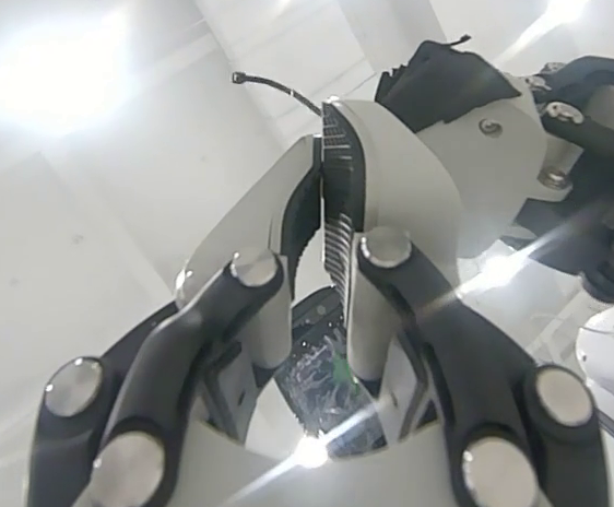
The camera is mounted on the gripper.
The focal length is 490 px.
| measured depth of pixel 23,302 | 2.5m |
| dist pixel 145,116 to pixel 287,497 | 2.6m |
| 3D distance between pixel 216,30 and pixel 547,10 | 2.3m |
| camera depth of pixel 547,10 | 3.0m |
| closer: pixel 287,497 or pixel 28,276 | pixel 287,497 |
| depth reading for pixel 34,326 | 2.5m |
